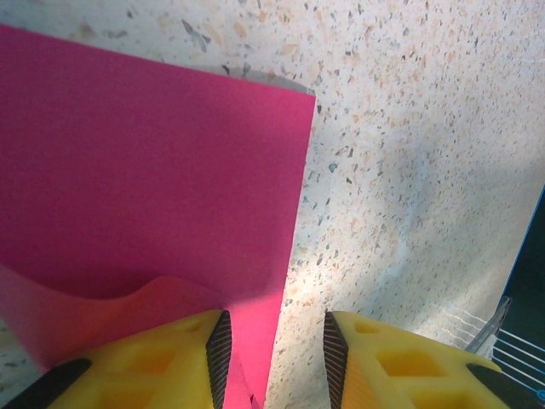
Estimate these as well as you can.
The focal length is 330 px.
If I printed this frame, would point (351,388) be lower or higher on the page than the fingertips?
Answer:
lower
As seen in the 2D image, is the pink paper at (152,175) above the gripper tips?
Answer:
yes
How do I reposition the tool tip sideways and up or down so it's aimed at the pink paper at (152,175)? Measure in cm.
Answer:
2.5 to the left / 4.8 up
